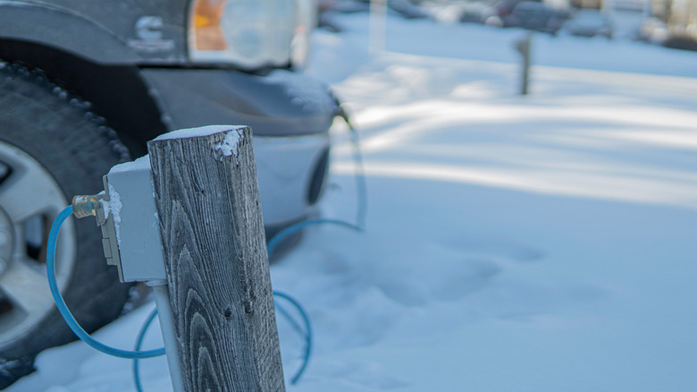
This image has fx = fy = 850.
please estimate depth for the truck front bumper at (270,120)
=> Estimated at 2.19 metres.
